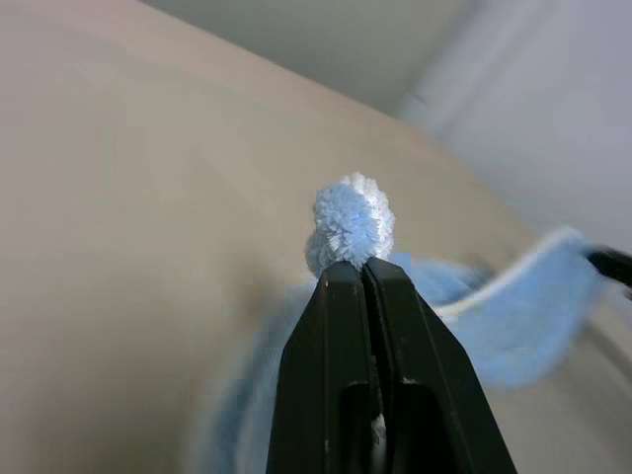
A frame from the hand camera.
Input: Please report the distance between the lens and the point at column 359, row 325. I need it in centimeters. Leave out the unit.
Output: 6.9
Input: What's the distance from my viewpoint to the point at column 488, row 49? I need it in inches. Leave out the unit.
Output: 34.9
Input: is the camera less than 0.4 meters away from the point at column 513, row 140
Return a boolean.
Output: False
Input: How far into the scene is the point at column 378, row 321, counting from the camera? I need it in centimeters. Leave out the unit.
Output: 7.1
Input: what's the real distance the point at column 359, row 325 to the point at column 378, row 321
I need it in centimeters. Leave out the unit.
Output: 0.5
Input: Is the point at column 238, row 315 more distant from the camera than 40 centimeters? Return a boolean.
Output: False
